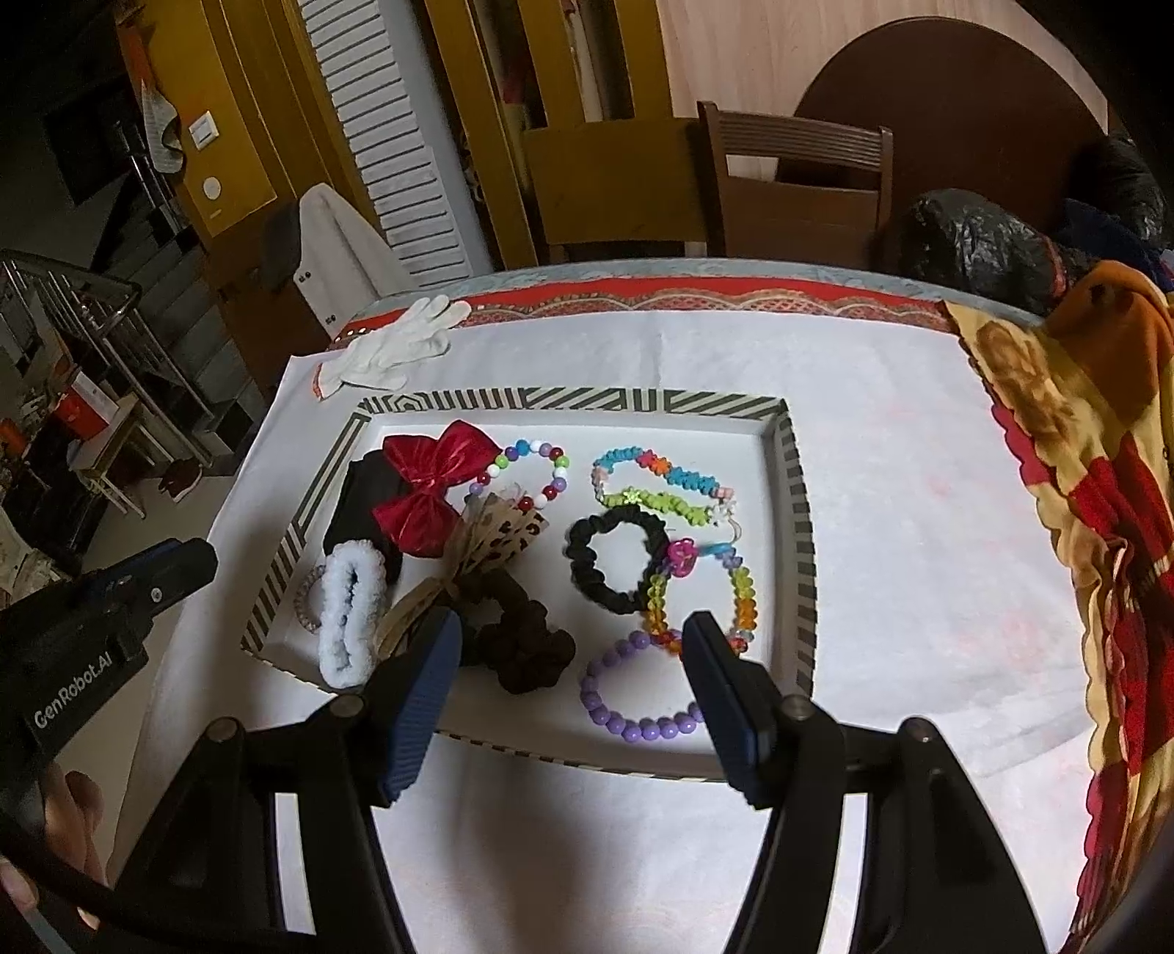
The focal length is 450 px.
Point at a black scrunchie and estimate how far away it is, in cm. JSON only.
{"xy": [588, 581], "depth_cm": 25.1}
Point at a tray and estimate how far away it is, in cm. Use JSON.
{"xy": [739, 439], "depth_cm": 29.4}
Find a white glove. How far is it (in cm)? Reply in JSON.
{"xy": [376, 359], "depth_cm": 43.3}
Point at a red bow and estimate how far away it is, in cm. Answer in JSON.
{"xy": [422, 518], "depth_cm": 27.5}
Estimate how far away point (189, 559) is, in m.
0.128
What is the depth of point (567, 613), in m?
0.247
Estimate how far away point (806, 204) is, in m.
0.606
